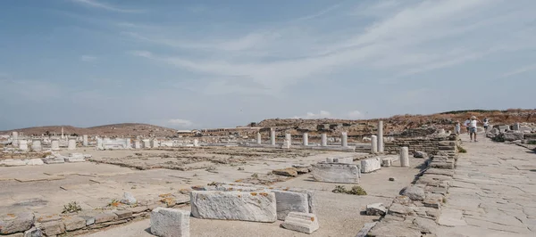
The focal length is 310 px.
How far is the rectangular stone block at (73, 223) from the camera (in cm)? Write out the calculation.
Edge pixels: (64, 225), (85, 221)
Actual size ≈ 33.6 cm
Apparent size = √((85 - 64)² + (225 - 221)²) = 21 px
Depth = focal length · actual size / apparent size = 310 · 33.6 / 21 = 496.0 cm
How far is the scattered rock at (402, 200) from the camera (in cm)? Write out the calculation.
Edge pixels: (394, 198), (411, 201)
Actual size ≈ 30.0 cm
Apparent size = √((411 - 394)² + (201 - 198)²) = 17 px
Depth = focal length · actual size / apparent size = 310 · 30.0 / 17 = 547.1 cm
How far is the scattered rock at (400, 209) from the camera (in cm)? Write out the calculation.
Edge pixels: (388, 208), (413, 211)
Actual size ≈ 37.8 cm
Apparent size = √((413 - 388)² + (211 - 208)²) = 25 px
Depth = focal length · actual size / apparent size = 310 · 37.8 / 25 = 468.7 cm
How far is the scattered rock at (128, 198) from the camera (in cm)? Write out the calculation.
Edge pixels: (120, 200), (137, 200)
Actual size ≈ 34.2 cm
Apparent size = 137 - 120 = 17 px
Depth = focal length · actual size / apparent size = 310 · 34.2 / 17 = 623.6 cm
